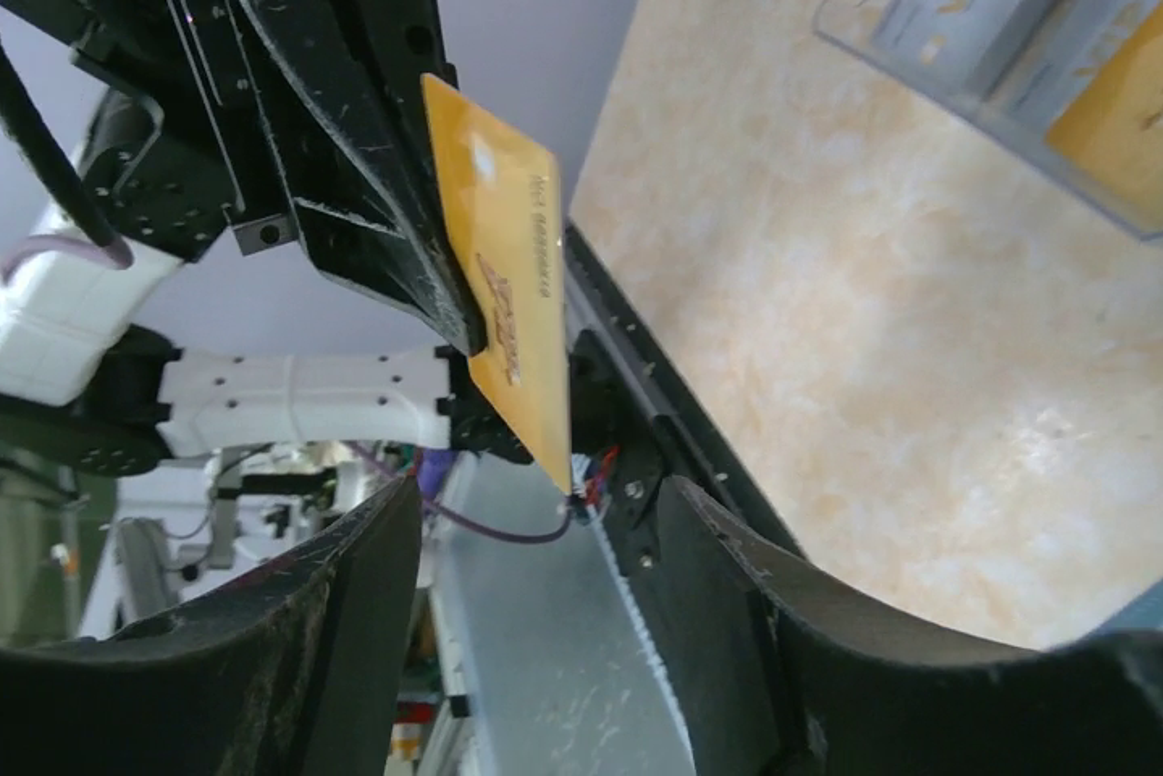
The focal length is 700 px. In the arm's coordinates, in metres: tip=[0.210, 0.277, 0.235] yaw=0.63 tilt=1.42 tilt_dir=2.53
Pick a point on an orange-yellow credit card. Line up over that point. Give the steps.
Orange-yellow credit card: at (495, 168)
Going straight down, the gripper lands at: (1130, 546)
Error right in the image ≈ 0.025 m, after correcting for the viewing angle (in raw pixels, the point is left of the landing spot)
Error up in the image ≈ 0.057 m
Image right, in the arm's axes = (cos(yaw), sin(yaw)) = (cos(0.63), sin(0.63)) = (0.808, 0.589)
Image up, in the arm's axes = (-sin(yaw), cos(yaw)) = (-0.589, 0.808)
Move = error right × image right + error up × image up = 0.025 × (0.808, 0.589) + 0.057 × (-0.589, 0.808) = (-0.013, 0.061) m
Goal = tip + move = (0.210, 0.277) + (-0.013, 0.061) = (0.197, 0.338) m
Length of the move = √((-0.013)² + 0.061²) = 0.062 m
Lined up to begin with (within 0.02 m)? 0.062 ≥ 0.02, so no
